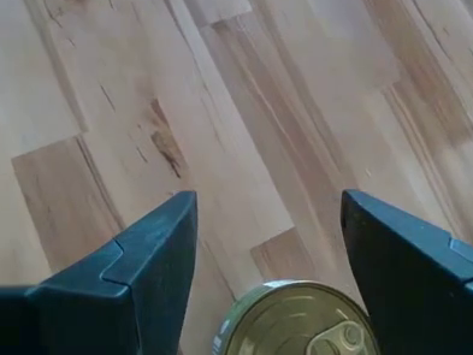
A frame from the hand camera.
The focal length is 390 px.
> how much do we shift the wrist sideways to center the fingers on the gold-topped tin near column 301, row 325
From here, 2.0 cm right.
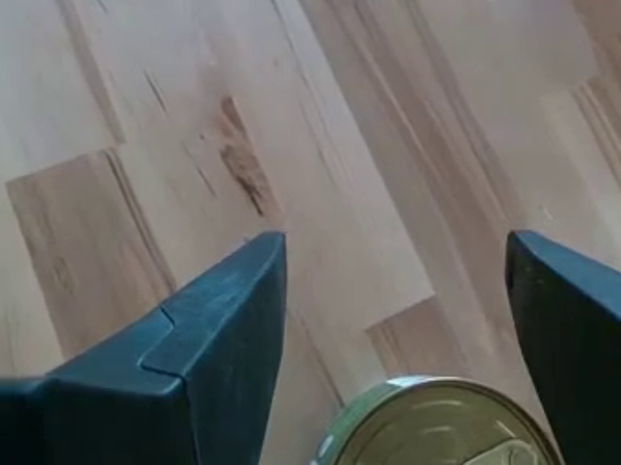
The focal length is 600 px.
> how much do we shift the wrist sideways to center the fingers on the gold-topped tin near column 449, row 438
From here, 2.1 cm right.
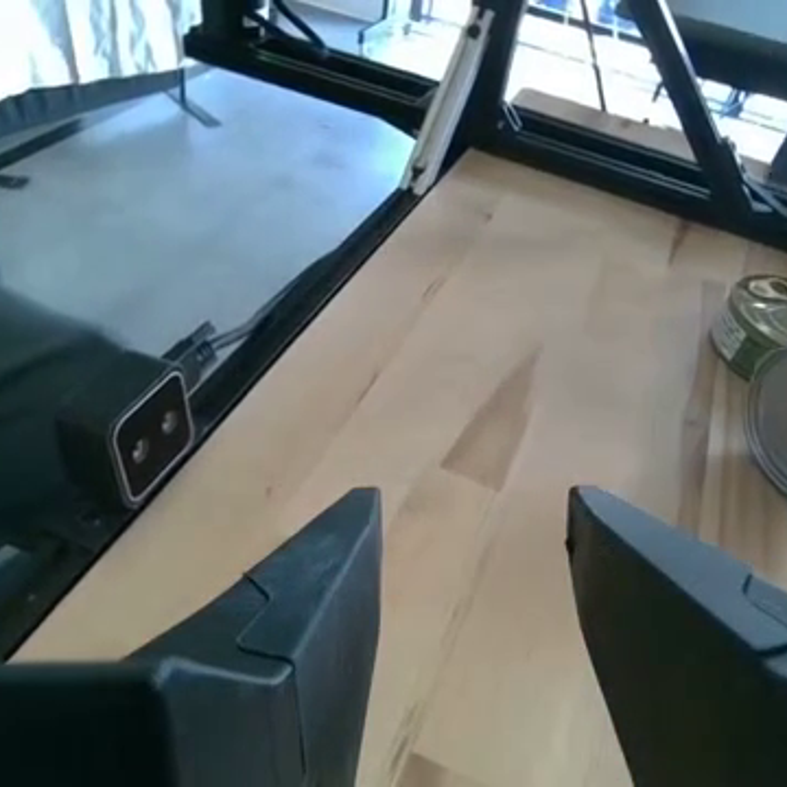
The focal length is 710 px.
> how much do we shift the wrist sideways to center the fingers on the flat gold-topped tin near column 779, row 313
From here, 20.8 cm right.
